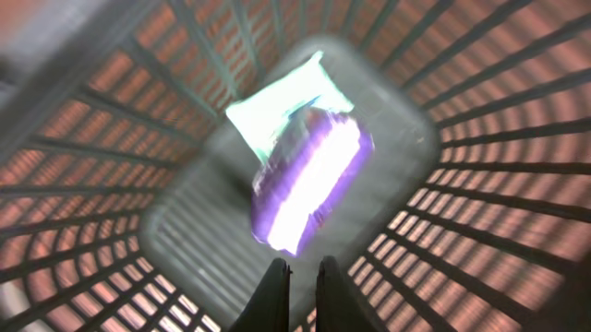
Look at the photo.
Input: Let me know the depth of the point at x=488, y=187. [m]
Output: 0.269
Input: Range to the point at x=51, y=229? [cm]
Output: 23.3
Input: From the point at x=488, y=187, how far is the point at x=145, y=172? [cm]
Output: 32.5
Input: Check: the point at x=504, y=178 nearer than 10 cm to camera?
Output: No.
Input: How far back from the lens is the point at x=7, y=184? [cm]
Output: 17.7
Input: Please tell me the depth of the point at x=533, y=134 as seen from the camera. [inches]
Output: 9.5
